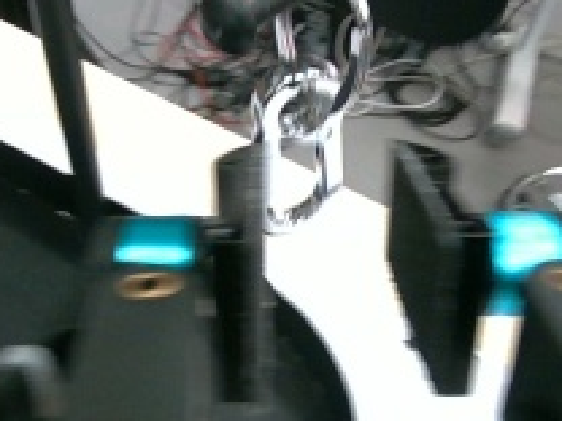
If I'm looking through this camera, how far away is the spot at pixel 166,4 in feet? 6 feet.
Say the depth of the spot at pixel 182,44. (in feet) 5 feet.
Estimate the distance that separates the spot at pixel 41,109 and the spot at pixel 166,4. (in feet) 5 feet.
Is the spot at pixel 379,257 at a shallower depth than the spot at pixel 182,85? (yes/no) Yes.
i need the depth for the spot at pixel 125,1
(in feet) 6 feet.
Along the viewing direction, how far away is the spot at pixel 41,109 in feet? 1 foot.
